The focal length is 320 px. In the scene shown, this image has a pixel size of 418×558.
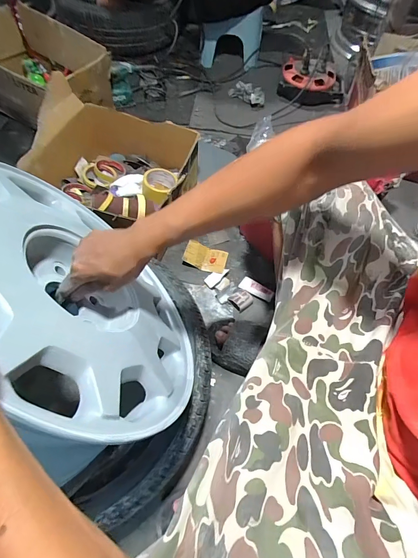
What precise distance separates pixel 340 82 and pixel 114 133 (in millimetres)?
950

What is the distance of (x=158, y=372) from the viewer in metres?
0.43

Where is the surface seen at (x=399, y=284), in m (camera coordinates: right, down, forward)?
(0.260, 0.007, 0.437)

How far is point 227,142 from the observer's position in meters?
1.11

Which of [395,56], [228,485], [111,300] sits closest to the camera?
[228,485]

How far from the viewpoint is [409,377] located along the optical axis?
0.31 metres

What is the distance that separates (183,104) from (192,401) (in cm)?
112.6

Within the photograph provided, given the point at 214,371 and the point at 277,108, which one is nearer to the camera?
the point at 214,371

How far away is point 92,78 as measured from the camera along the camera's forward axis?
0.97 m

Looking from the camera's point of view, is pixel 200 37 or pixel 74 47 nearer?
pixel 74 47

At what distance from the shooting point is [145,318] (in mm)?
483

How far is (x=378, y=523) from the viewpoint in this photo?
0.27 meters

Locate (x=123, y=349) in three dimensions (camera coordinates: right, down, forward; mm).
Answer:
(-106, 86, 395)

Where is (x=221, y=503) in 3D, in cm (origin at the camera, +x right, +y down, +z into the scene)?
(1.0, 17.2, 24.6)

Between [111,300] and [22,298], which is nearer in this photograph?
[22,298]

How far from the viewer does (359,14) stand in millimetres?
1410

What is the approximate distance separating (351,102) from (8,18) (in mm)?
1261

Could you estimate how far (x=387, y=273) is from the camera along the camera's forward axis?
1.415 feet

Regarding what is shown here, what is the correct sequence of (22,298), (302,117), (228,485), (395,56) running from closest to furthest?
(228,485) < (22,298) < (395,56) < (302,117)

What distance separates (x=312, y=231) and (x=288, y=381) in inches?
8.61

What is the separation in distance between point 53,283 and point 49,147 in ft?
1.65

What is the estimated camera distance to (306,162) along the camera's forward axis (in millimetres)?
316

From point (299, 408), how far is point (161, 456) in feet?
0.89
